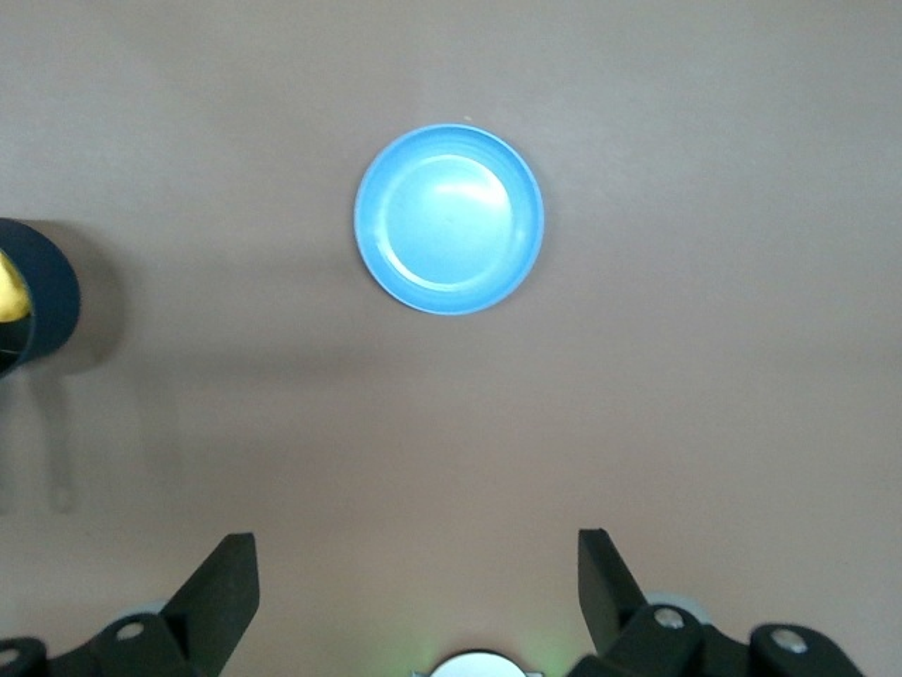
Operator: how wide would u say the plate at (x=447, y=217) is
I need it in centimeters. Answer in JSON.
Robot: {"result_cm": 20.0}
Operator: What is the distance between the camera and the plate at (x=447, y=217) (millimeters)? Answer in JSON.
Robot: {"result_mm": 587}
